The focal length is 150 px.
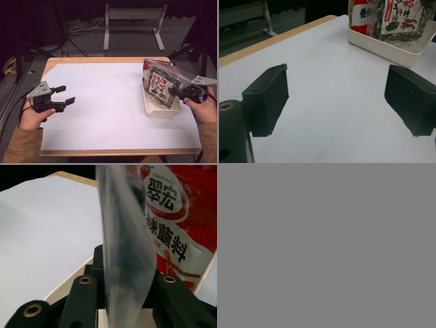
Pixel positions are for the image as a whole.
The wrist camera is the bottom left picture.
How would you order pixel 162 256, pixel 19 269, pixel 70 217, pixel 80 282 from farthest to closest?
pixel 70 217 → pixel 19 269 → pixel 162 256 → pixel 80 282

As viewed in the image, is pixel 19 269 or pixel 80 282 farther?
pixel 19 269

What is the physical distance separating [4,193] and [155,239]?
1.946 ft

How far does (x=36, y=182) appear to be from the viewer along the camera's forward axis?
0.59 metres

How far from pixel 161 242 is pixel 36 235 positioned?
0.30 m

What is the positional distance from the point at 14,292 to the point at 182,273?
10.73 inches

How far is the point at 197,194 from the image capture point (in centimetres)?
11.9

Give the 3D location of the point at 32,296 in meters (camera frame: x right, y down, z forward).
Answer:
(-0.132, 0.086, 0.250)

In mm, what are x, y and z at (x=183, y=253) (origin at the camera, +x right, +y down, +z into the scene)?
(82, 8, 163)

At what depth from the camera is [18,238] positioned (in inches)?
14.14

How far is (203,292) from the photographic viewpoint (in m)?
0.24

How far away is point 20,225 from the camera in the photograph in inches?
15.51

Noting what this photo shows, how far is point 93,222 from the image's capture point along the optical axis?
1.243ft

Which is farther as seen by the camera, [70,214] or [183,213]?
[70,214]

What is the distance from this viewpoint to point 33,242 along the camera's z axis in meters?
0.34

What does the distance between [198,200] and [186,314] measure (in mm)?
104

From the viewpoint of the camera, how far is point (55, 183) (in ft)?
1.86
